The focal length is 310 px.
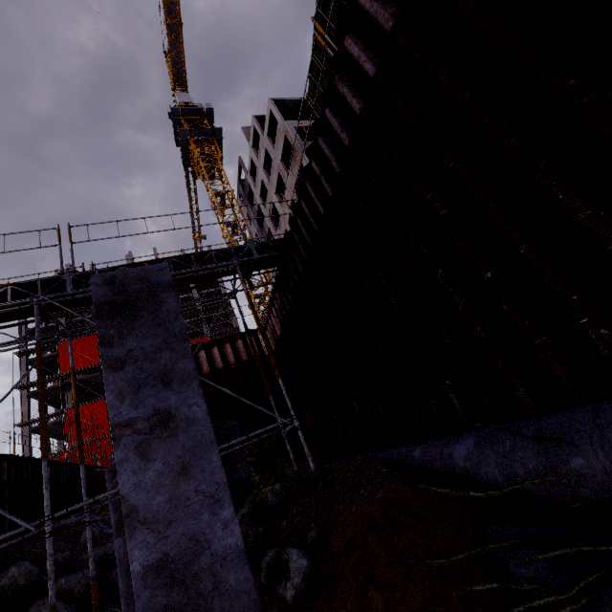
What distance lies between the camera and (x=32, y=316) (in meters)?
7.18

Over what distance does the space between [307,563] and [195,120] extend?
52.1 metres

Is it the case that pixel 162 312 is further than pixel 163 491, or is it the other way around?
pixel 162 312

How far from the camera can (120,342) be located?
2.30 meters

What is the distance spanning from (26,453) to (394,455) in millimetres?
41471

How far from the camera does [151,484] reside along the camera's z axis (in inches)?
75.7

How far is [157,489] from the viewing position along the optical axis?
192 centimetres

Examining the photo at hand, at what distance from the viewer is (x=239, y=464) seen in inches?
311

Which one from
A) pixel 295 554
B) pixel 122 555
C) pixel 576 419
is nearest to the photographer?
pixel 576 419

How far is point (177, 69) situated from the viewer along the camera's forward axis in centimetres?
4391

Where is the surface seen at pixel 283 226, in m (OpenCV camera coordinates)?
(-2.48, -8.81, 33.78)

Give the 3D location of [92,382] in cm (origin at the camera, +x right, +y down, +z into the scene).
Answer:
(-2595, 923, 3716)

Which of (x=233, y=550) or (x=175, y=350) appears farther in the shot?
(x=175, y=350)

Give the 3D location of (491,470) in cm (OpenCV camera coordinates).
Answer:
(180, 161, 298)

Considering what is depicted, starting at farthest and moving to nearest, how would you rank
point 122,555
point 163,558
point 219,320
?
point 219,320 → point 122,555 → point 163,558

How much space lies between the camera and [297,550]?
3828mm

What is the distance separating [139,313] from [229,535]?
1697 mm

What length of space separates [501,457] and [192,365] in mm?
2910

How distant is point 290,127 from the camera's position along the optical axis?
27.5m

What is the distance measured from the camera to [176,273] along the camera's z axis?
699 centimetres

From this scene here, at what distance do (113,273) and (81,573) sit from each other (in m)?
12.9

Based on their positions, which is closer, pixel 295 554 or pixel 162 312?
pixel 162 312

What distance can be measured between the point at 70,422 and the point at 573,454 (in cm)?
4065
